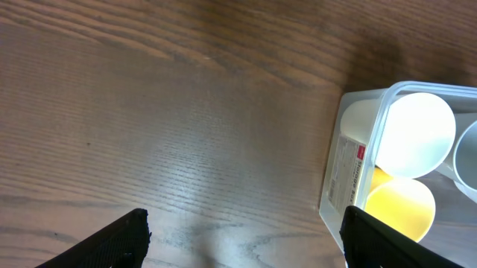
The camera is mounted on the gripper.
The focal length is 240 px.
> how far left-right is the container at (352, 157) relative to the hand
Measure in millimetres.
right 111 millimetres
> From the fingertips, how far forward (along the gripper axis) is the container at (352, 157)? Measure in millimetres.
134 millimetres
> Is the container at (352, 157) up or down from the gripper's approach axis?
down
